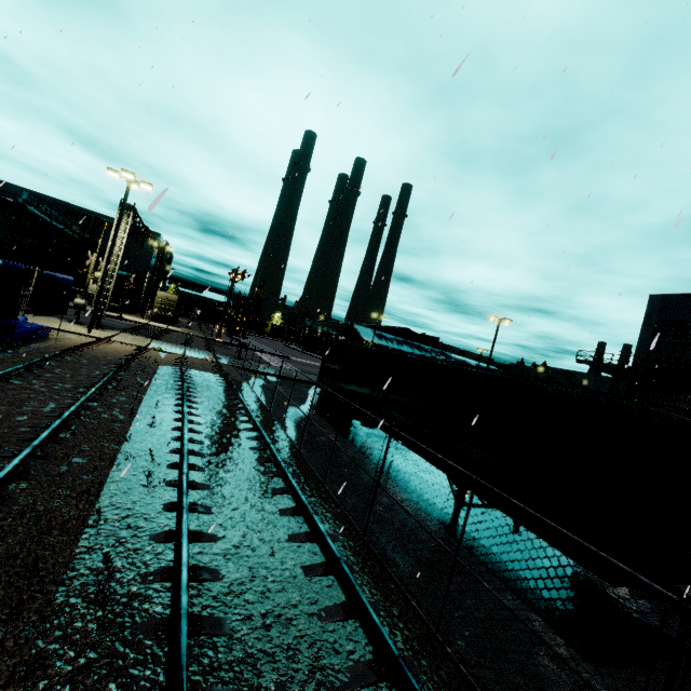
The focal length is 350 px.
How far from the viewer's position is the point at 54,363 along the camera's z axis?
12109 mm

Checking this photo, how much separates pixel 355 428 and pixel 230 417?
7.13 m

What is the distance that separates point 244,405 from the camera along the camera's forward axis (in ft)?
42.0

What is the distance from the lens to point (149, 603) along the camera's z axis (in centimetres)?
368

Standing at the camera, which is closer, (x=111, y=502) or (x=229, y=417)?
(x=111, y=502)

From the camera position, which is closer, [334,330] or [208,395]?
[208,395]

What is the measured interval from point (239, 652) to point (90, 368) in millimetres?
12690

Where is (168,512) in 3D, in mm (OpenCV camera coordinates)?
(-2732, 2582, 5348)

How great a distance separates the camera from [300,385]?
26.0 m

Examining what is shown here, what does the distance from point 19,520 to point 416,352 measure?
209 feet

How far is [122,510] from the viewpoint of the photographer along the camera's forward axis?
17.1 feet

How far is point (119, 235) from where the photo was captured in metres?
23.5

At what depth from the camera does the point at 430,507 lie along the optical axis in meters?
9.45

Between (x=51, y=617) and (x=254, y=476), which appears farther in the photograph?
(x=254, y=476)

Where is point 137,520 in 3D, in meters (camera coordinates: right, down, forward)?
(-3.02, 2.55, 5.02)

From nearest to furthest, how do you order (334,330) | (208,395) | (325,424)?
(208,395), (325,424), (334,330)

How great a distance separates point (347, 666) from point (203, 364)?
64.1ft

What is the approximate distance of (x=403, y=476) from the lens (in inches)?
452

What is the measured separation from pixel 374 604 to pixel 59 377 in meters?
11.4

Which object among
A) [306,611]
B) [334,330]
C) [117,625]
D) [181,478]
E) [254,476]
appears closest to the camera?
[117,625]

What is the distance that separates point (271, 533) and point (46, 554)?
2.80m

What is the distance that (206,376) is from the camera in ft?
56.9

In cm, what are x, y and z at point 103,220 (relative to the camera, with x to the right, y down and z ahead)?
(-4586, -2360, 6538)
